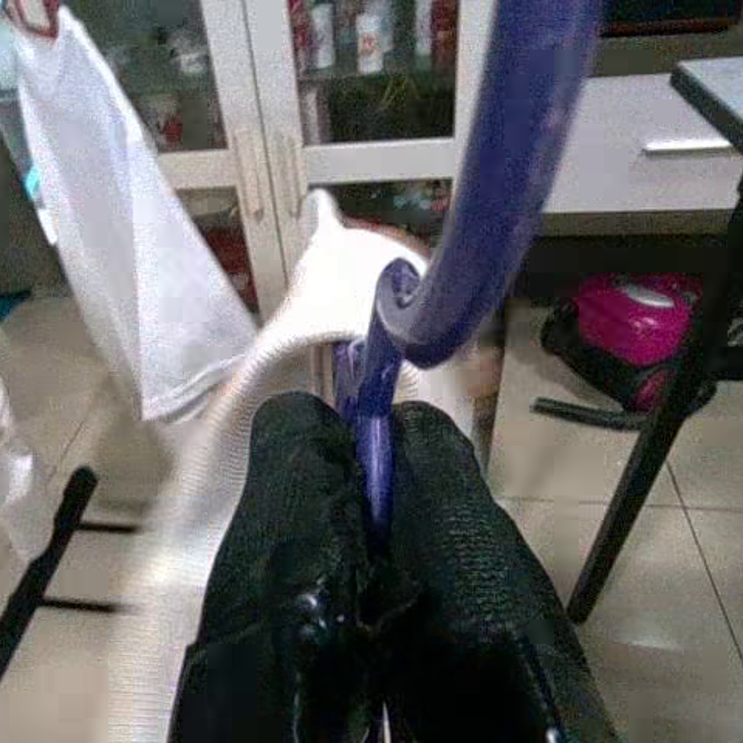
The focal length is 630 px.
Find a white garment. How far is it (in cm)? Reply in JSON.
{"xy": [171, 325], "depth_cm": 43.0}
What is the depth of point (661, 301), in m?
1.031
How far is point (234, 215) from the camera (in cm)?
109.1
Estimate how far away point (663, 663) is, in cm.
81.4
